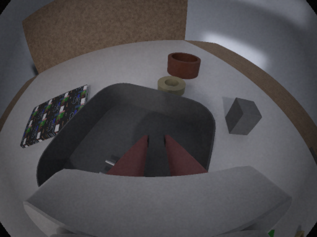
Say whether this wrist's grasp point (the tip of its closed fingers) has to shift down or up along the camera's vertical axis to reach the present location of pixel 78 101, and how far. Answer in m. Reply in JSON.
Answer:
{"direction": "up", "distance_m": 0.069}

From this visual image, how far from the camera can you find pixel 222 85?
296mm

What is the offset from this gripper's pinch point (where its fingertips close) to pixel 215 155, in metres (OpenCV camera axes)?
(0.091, 0.029, -0.005)

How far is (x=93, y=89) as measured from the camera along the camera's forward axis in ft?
0.910

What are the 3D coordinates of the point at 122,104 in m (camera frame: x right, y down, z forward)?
(-0.073, -0.028, 0.229)

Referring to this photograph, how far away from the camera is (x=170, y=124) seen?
197 millimetres

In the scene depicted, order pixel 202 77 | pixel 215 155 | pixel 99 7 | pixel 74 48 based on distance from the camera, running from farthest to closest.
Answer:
pixel 74 48
pixel 99 7
pixel 202 77
pixel 215 155

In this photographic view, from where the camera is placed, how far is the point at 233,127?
0.569 feet

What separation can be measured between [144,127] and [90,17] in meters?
0.726

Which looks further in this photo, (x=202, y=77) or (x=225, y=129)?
(x=202, y=77)

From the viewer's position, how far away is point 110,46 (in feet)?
1.960

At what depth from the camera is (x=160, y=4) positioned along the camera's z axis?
0.475m

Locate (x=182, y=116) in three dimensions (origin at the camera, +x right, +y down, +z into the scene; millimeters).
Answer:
(40, -4, 196)

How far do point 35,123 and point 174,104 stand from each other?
0.339 m

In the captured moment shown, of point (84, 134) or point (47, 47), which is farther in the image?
point (47, 47)

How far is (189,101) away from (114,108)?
0.144m

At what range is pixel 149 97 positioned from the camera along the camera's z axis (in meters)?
0.197

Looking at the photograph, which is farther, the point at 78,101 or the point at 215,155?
the point at 78,101

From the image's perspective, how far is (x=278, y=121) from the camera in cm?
20.5

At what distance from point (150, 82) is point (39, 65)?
849 millimetres

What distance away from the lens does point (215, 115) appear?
215 mm

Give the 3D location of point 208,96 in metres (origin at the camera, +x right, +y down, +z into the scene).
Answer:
(0.117, -0.051, 0.255)

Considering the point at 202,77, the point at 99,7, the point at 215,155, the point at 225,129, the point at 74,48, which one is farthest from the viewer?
the point at 74,48

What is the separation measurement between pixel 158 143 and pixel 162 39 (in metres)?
0.755

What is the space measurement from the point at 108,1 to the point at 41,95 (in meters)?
0.595

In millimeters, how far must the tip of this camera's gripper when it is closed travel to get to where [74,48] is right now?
772

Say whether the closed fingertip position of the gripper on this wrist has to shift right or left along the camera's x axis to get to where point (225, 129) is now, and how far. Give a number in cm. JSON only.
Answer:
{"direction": "right", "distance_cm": 12.6}
